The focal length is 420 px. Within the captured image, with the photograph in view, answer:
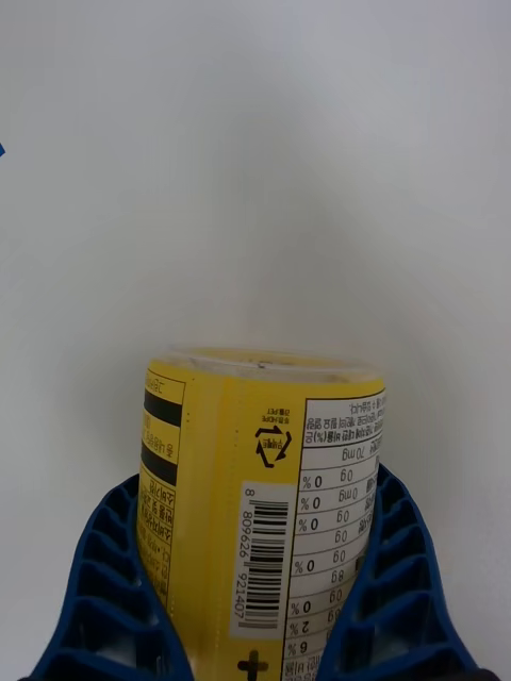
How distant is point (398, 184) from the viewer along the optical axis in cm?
14.1

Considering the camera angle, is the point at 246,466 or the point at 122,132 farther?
the point at 122,132

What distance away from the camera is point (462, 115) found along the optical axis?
136 millimetres

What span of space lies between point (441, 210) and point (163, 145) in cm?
10.3

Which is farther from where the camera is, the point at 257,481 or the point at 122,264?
the point at 122,264

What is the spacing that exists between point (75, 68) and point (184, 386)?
151 millimetres

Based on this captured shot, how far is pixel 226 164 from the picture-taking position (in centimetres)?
15.3

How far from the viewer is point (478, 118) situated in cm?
13.5

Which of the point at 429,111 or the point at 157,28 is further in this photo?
the point at 157,28

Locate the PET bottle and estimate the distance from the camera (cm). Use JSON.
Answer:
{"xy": [257, 500], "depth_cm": 8.9}

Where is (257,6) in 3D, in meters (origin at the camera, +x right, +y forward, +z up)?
(0.002, 0.150, 0.122)

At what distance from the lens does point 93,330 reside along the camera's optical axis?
0.165 meters

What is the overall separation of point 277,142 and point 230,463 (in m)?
0.115

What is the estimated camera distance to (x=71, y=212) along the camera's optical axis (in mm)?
167

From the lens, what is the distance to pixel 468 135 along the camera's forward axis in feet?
0.445

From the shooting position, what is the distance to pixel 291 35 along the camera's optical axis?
0.148 metres

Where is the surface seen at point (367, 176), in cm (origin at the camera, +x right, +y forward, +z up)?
(4.0, 14.3, 5.7)
